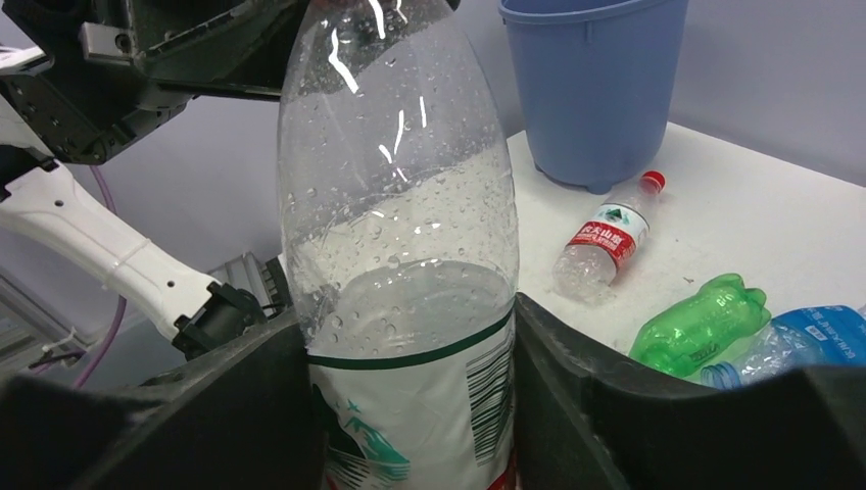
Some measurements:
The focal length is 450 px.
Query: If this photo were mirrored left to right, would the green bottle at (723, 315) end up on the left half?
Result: yes
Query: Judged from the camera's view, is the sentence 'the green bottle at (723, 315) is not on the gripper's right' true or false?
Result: false
